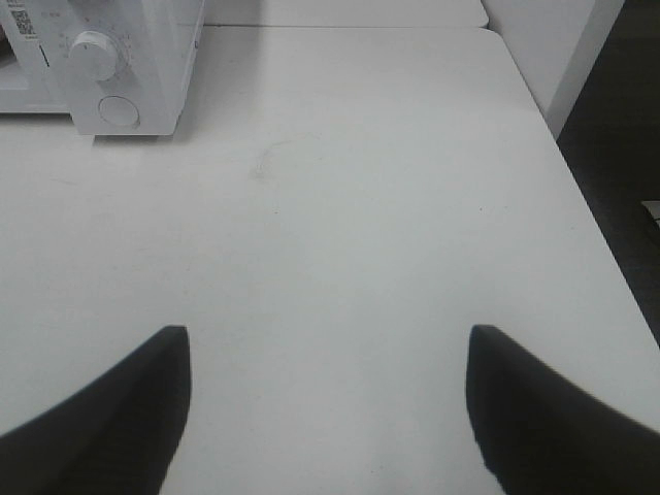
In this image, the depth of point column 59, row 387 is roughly 36.3 cm.
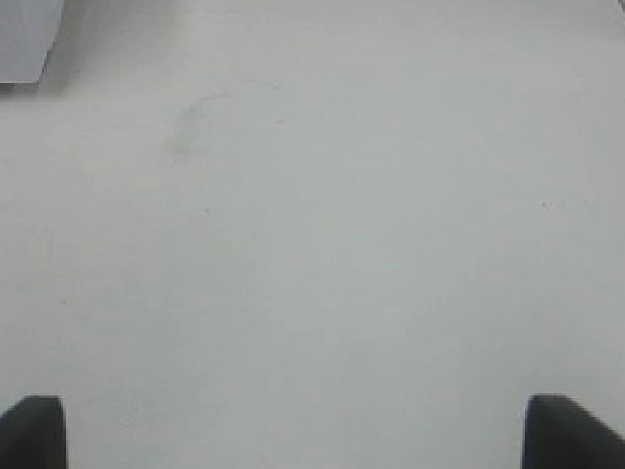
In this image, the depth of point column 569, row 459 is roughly 10.4 cm.
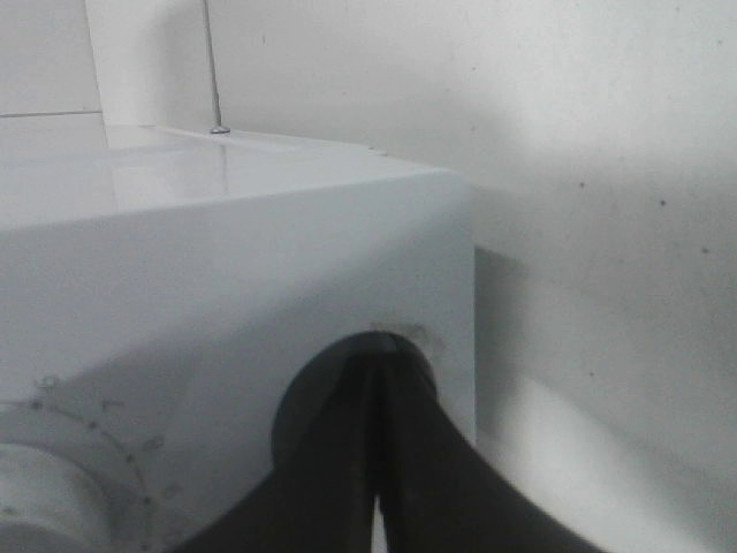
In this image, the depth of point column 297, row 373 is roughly 9.4 cm.
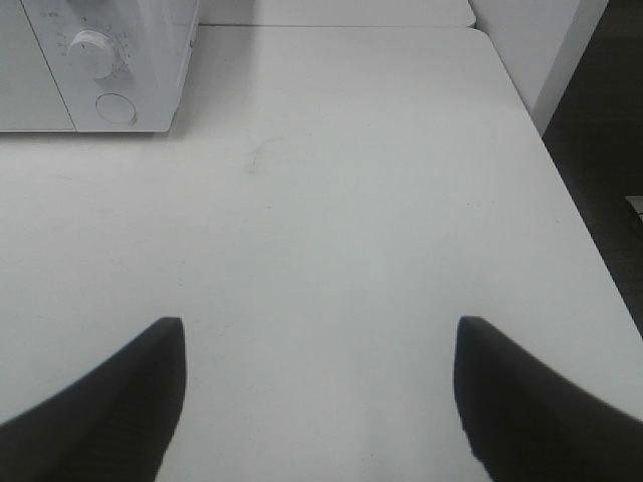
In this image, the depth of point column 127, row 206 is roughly 46.9 cm.
